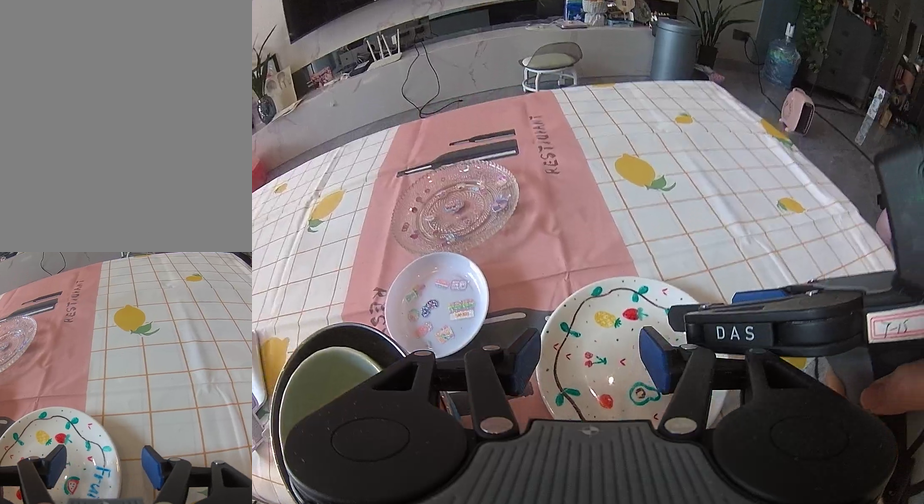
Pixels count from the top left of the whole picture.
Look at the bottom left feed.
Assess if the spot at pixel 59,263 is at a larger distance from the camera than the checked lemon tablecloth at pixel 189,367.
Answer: Yes
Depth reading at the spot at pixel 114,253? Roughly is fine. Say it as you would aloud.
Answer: One thousand three hundred ninety-eight millimetres
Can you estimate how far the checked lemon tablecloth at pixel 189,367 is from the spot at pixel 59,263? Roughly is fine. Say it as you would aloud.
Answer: One thousand six hundred twenty-nine millimetres
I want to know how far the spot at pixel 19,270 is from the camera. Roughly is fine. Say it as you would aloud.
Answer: One thousand three hundred ninety-eight millimetres
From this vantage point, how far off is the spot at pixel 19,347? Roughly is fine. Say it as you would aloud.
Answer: Three hundred millimetres
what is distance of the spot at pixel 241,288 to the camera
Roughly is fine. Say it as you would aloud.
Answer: Three hundred thirty-two millimetres
